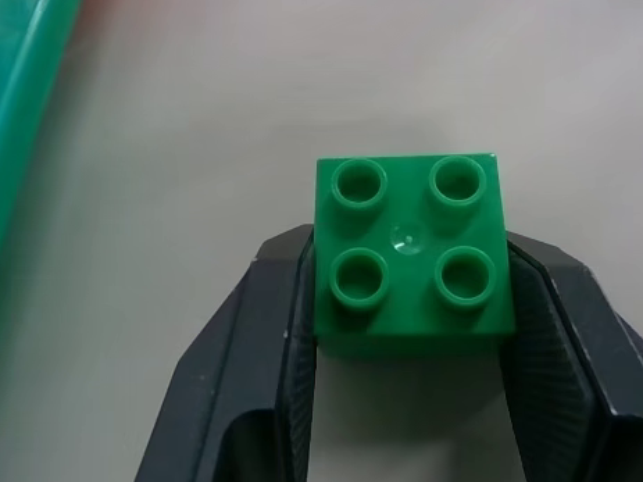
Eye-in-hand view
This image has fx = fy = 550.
Distance of the point at (549,321) from the lens in cm? No need to be exact. Spell it out.
Answer:
Seven centimetres.
Which of the point at (402,65) and the green block located at (408,253) is at the greater distance from the camera?
Answer:
The point at (402,65).
I'd like the distance from the camera to the point at (511,411). In cm, please. No need to be exact. Spell it out.
Answer:
Eight centimetres.
Is the point at (574,456) nearer the camera than the point at (365,209) is?
Answer:
Yes.
Can you tell how far the point at (377,343) is from the camera in cm? No need to be exact. Spell it out.
Answer:
Eight centimetres.
I'd like to know the distance between the green block located at (408,253) and the point at (549,321). In cm, please. No need to be exact. Spell it out.
Answer:
Two centimetres.
